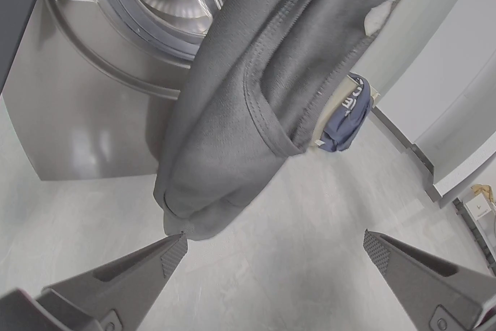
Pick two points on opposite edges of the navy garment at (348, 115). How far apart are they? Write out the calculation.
Physical size ≈ 30.8 cm
Edge pixels: (331, 152), (365, 79)
Apparent size = sqrt((365 - 331)^2 + (152 - 79)^2) = 81 px
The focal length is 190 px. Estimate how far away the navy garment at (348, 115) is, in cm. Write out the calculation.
Depth = focal length * physical size / apparent size = 190 * 30.8 / 81 = 72.2 cm
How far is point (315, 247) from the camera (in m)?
0.497
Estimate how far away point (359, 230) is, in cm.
63.6
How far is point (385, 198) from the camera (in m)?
0.923
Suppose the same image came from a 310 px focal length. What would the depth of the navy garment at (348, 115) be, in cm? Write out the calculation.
Depth = focal length * physical size / apparent size = 310 * 30.8 / 81 = 117.9 cm
